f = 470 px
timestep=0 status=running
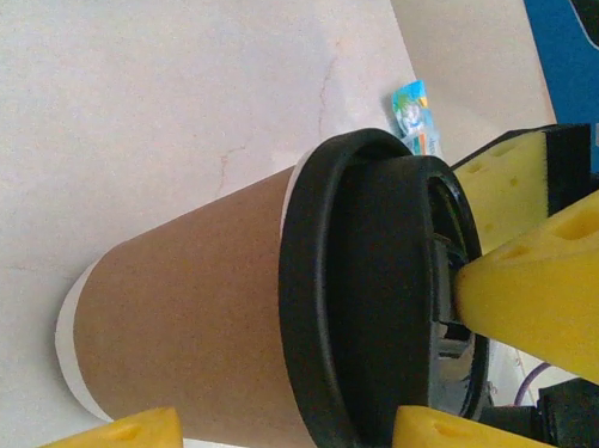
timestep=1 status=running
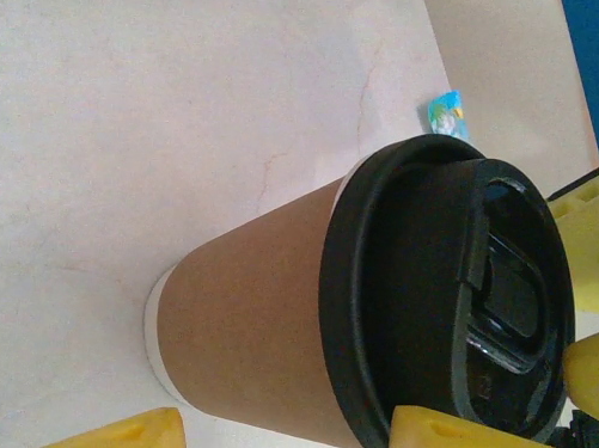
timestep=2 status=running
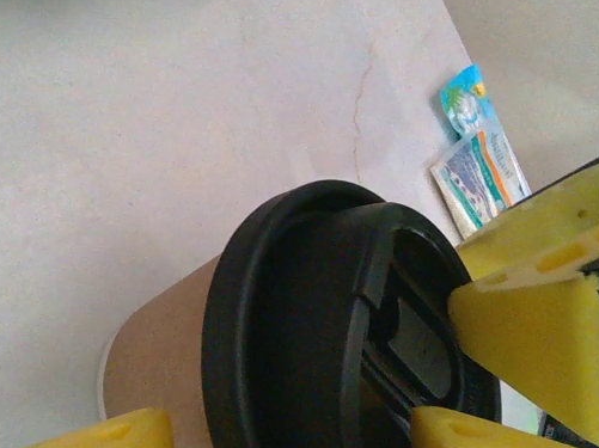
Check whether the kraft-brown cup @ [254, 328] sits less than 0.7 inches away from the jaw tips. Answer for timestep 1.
no
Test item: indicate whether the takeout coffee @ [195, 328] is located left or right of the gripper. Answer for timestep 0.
left
